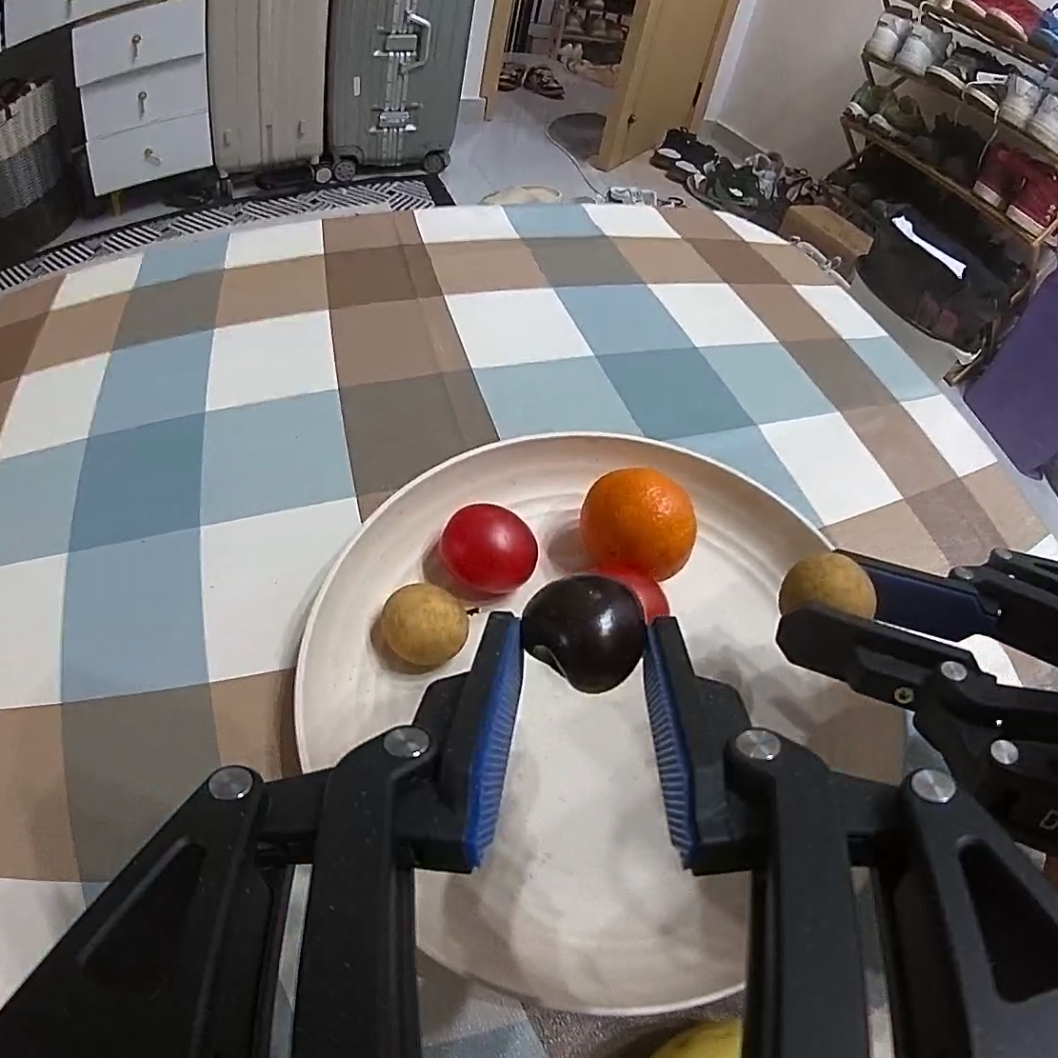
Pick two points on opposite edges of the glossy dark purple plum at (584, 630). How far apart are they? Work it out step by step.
True size ≈ 2.5 cm
Endpoints: (555, 670), (622, 582)
Size in pixels = sqrt((622 - 555)^2 + (670 - 582)^2) = 111 px
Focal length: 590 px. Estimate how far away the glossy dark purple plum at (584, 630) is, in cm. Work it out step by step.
Distance = focal length * true size / size in pixels = 590 * 2.5 / 111 = 13.3 cm
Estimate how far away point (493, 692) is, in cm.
9.4
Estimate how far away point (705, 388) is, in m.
0.347
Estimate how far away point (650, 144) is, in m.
2.212
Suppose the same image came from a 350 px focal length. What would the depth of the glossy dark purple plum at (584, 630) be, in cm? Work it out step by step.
Distance = focal length * true size / size in pixels = 350 * 2.5 / 111 = 7.9 cm
